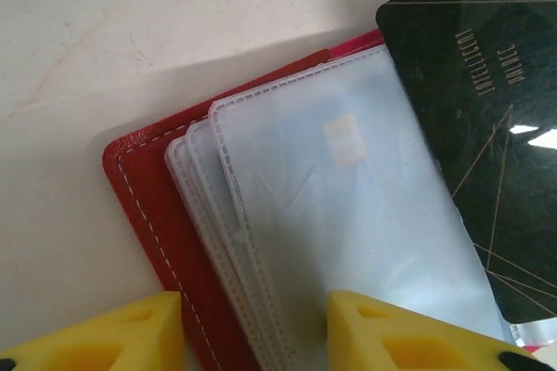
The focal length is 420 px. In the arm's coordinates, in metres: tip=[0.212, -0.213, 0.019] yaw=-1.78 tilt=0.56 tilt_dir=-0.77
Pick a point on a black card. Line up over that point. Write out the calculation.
Black card: pixel (504, 114)
Going straight down, the gripper lands at: (255, 313)
Error right in the picture ≈ 0.051 m
Error up in the picture ≈ 0.043 m
Picture right, in the arm's axes = (cos(yaw), sin(yaw)) = (cos(-1.78), sin(-1.78)) = (-0.208, -0.978)
Picture up, in the arm's axes = (-sin(yaw), cos(yaw)) = (0.978, -0.208)
Move = error right × picture right + error up × picture up = 0.051 × (-0.208, -0.978) + 0.043 × (0.978, -0.208) = (0.031, -0.059) m
New position = tip + move = (0.212, -0.213) + (0.031, -0.059) = (0.243, -0.272) m
Length of the move = √(0.031² + (-0.059)²) = 0.067 m
Lined up before moving (within 0.02 m)? 0.067 ≥ 0.02, so no
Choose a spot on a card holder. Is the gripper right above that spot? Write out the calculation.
Card holder: pixel (145, 189)
Going straight down, the gripper lands at: (255, 313)
Error right in the picture ≈ -0.023 m
Error up in the picture ≈ 0.028 m
Picture right, in the arm's axes = (cos(yaw), sin(yaw)) = (cos(-1.78), sin(-1.78)) = (-0.208, -0.978)
Picture up, in the arm's axes = (-sin(yaw), cos(yaw)) = (0.978, -0.208)
Move = error right × picture right + error up × picture up = -0.023 × (-0.208, -0.978) + 0.028 × (0.978, -0.208) = (0.032, 0.017) m
New position = tip + move = (0.212, -0.213) + (0.032, 0.017) = (0.244, -0.196) m
Length of the move = √(0.032² + 0.017²) = 0.036 m
Lined up (within 0.02 m)? 0.036 ≥ 0.02, so no
